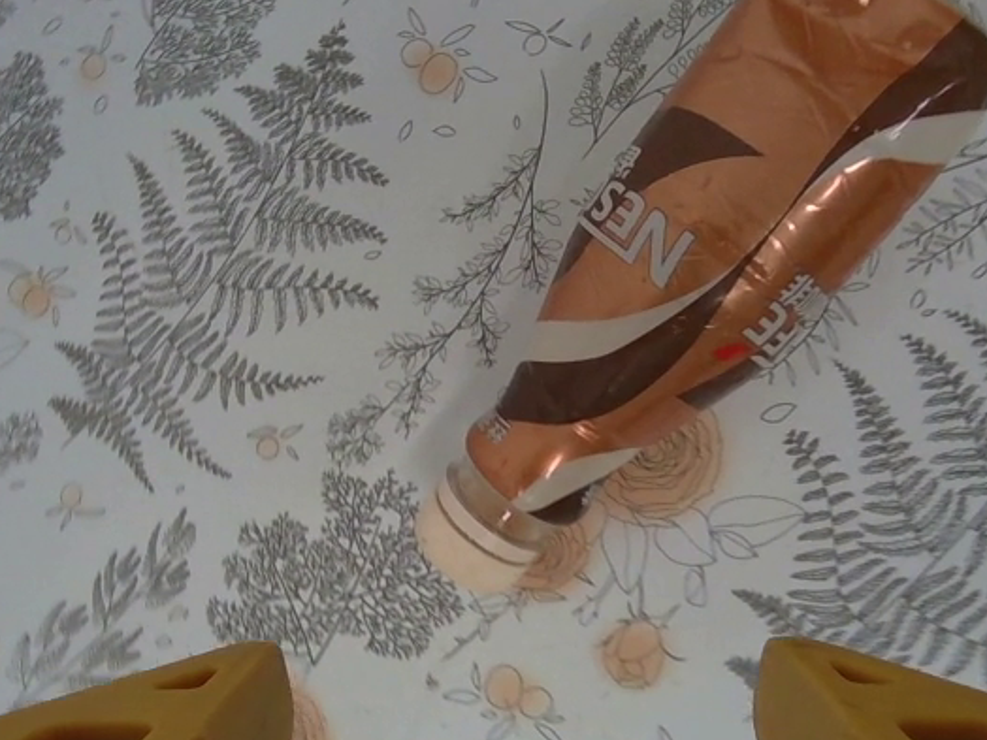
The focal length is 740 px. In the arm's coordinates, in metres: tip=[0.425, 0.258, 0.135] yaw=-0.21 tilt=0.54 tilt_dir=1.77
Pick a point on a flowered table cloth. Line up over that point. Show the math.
Flowered table cloth: pixel (247, 208)
Where the gripper would land: (622, 548)
Offset right in the image ≈ -0.116 m
Offset up in the image ≈ 0.104 m
Image right, in the arm's axes = (cos(yaw), sin(yaw)) = (cos(-0.21), sin(-0.21)) = (0.978, -0.208)
Image up, in the arm's axes = (-sin(yaw), cos(yaw)) = (0.208, 0.978)
Move = offset right × image right + offset up × image up = -0.116 × (0.978, -0.208) + 0.104 × (0.208, 0.978) = (-0.092, 0.126) m
Goal = tip + move = (0.425, 0.258) + (-0.092, 0.126) = (0.333, 0.384) m
Distance to move = √((-0.092)² + 0.126²) = 0.156 m
Already lined up (within 0.02 m)? 0.156 ≥ 0.02, so no
